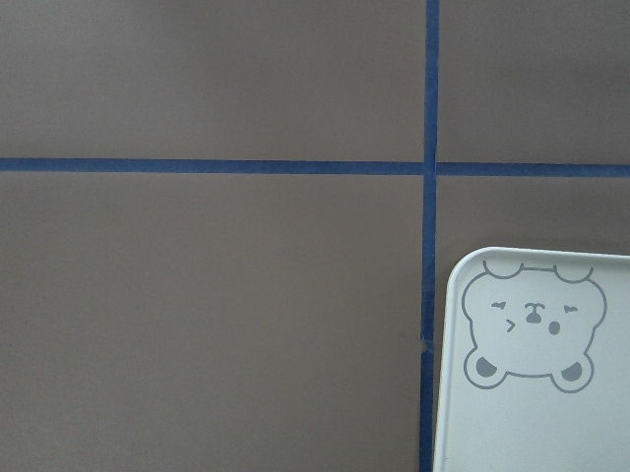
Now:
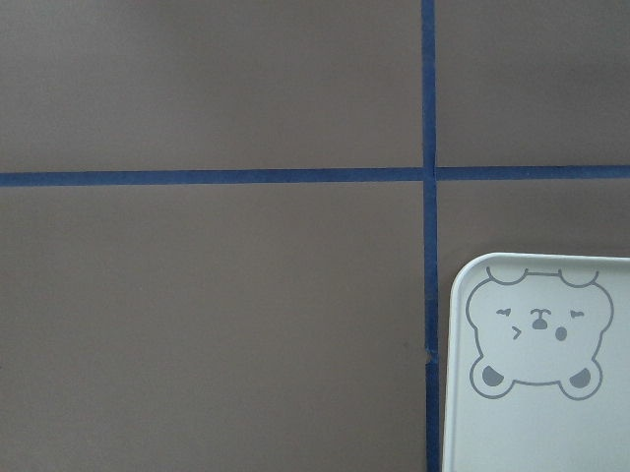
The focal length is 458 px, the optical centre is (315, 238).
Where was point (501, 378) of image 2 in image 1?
[494, 369]
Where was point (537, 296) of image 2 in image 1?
[532, 290]
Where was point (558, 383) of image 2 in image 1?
[550, 375]
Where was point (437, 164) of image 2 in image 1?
[438, 159]
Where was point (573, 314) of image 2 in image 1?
[566, 309]
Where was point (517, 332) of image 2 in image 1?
[511, 325]
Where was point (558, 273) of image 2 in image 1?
[553, 269]
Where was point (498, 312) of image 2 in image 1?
[493, 305]
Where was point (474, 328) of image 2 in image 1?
[469, 320]
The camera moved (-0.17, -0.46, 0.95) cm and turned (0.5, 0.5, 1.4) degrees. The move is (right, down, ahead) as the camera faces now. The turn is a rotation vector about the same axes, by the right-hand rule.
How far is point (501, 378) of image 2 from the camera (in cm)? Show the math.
Same point in image 1: (494, 369)
Lens distortion: small
With the camera's turn undone = (494, 369) rotated by (-0.5, -0.5, -1.4) degrees = (493, 369)
Shift in y = 369 - 378 = -9 px, too small to triangulate
Estimated depth ~ 34.1 cm
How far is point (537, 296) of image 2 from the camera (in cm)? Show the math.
Same point in image 1: (532, 290)
Lens distortion: small
With the camera's turn undone = (532, 290) rotated by (-0.5, -0.5, -1.4) degrees = (529, 289)
Shift in x = 529 - 537 = -8 px, too small to triangulate
Estimated depth ~ 34.1 cm
